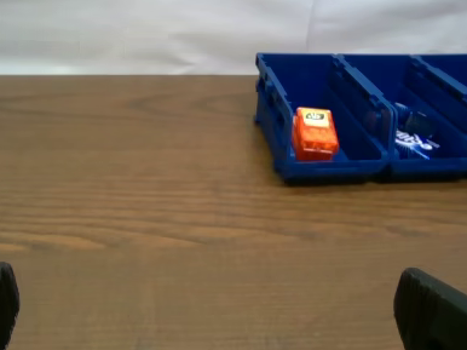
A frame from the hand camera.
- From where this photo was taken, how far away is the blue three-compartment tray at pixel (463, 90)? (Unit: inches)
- roughly 15.4 inches
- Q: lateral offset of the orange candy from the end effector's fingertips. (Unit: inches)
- 3.8 inches to the right
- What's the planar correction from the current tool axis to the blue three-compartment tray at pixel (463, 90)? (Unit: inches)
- 9.7 inches to the right, 2.0 inches down
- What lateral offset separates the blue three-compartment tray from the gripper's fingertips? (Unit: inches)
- 9.7 inches to the right
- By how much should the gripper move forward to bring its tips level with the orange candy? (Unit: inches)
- roughly 10.9 inches
